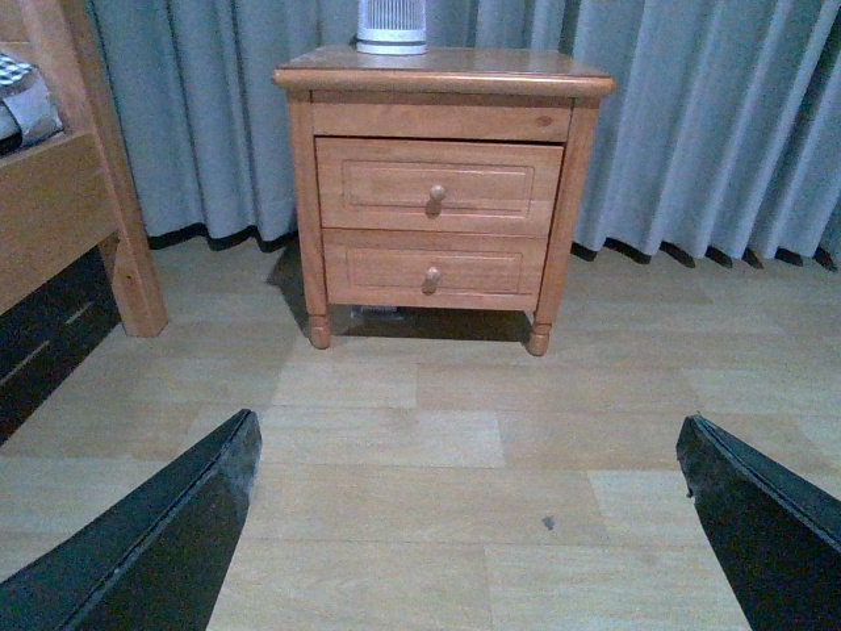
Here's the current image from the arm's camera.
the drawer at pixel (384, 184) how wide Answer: Approximately 136 mm.
